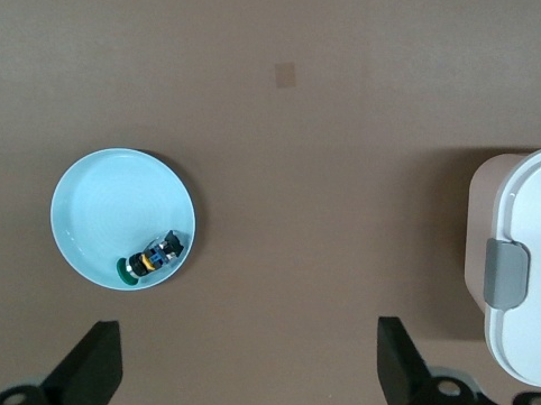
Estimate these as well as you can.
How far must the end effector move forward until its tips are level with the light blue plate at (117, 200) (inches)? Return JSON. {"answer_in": 15.6}
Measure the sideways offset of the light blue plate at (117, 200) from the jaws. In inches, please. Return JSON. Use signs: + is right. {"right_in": -7.9}
